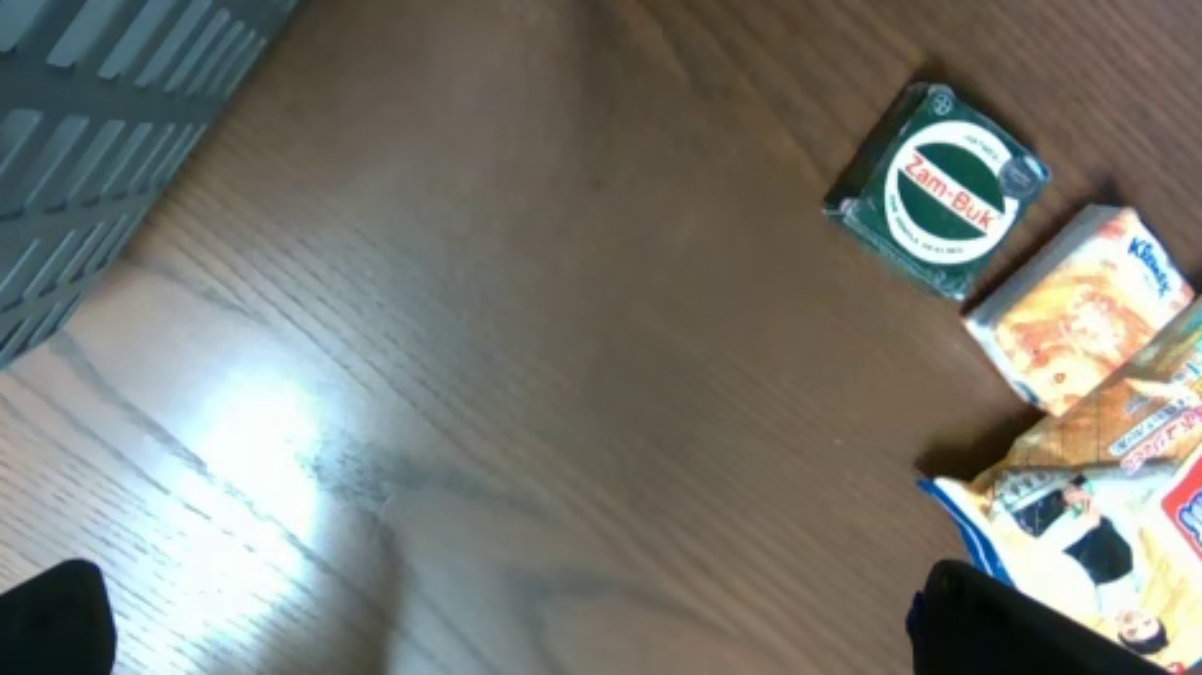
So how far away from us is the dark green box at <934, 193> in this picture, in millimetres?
327 mm

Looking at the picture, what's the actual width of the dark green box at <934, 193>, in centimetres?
6.5 cm

